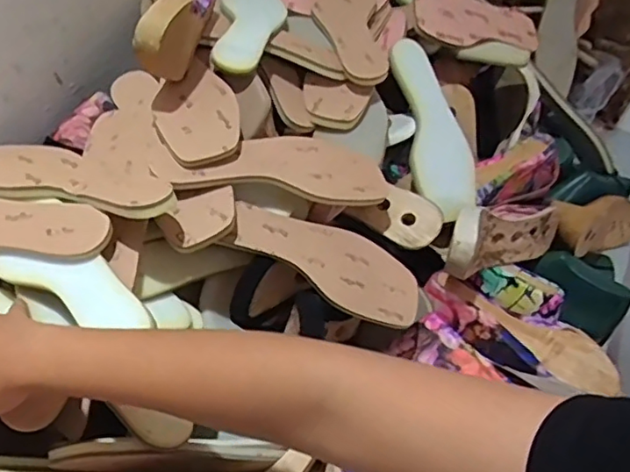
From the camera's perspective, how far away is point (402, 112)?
2.540 feet

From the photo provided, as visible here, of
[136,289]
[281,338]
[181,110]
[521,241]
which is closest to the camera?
[281,338]

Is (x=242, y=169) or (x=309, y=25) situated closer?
(x=242, y=169)

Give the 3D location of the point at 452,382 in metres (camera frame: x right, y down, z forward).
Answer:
(0.071, 0.077, 0.309)

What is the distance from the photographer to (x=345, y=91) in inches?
27.73

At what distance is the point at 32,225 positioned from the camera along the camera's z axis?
0.51 meters

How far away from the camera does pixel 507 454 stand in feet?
0.86

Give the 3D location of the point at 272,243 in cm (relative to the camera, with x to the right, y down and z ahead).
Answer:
(-4.3, 0.8, 57.8)

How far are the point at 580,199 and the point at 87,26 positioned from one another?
0.73m

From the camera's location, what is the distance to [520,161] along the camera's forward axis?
2.399 feet

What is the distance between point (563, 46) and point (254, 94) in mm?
562

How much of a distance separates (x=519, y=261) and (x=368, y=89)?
281 millimetres

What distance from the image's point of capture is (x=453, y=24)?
2.623 ft

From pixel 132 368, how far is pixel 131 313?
0.11m

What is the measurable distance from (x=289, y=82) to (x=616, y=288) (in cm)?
48.2

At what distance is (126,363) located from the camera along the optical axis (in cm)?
36.0

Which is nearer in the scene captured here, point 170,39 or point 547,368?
point 170,39

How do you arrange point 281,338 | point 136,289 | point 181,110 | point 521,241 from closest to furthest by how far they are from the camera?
point 281,338 → point 136,289 → point 181,110 → point 521,241

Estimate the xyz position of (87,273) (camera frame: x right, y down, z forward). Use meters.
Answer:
(-0.194, 0.032, 0.487)

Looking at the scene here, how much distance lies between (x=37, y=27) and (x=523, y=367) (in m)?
0.62

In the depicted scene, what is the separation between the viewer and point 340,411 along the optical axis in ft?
1.05

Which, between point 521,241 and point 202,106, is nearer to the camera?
point 202,106

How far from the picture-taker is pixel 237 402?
1.119 ft
